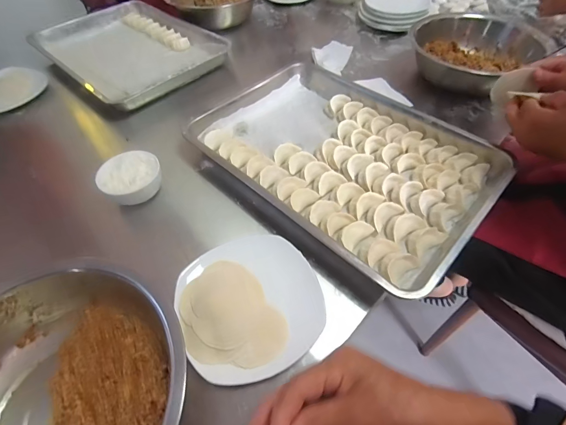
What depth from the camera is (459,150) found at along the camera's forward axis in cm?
55.7

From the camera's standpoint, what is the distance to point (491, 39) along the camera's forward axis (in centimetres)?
76.1

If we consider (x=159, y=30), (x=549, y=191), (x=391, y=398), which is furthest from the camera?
(x=159, y=30)

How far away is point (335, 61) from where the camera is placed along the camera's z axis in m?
0.790

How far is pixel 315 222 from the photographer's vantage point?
470mm

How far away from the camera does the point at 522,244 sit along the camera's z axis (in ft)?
1.742

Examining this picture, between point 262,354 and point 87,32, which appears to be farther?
point 87,32

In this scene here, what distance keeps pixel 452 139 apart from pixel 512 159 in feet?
0.326

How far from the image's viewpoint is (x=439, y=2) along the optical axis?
102.1 centimetres

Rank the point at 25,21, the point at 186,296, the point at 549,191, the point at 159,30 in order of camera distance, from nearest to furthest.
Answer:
the point at 186,296 < the point at 549,191 < the point at 159,30 < the point at 25,21

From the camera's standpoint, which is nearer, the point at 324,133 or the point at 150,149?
the point at 324,133

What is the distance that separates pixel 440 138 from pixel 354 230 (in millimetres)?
273

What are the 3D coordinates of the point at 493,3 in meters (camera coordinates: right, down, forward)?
(0.694, -0.689, 1.025)

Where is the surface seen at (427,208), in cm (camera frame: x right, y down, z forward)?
(22.8, -0.6, 48.9)

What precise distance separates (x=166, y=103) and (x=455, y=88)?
0.662 meters

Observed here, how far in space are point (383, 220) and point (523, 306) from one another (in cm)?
33.6

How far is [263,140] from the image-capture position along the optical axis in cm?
61.9

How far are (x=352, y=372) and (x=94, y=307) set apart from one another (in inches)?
12.86

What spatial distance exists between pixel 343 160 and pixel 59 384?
0.492 m

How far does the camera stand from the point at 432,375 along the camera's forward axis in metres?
0.916

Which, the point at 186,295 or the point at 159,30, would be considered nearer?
the point at 186,295

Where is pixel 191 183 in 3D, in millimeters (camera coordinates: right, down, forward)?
(-246, -78, 838)

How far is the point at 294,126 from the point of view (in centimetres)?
64.0
